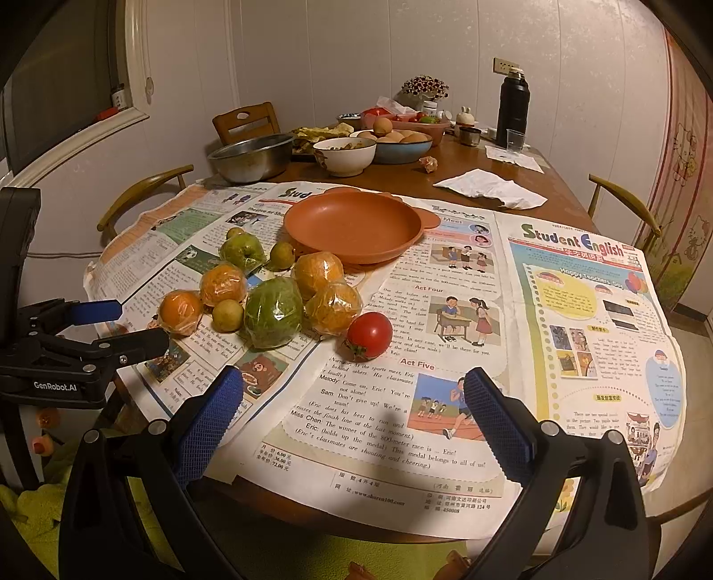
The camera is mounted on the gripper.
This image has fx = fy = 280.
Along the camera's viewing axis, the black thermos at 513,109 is 61.3 cm out.
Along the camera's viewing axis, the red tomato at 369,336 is 17.3 cm out.
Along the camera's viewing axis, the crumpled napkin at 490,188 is 41.0 cm out.
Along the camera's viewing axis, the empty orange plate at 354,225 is 31.3 cm out.
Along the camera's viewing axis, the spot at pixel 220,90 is 101.6 cm out.
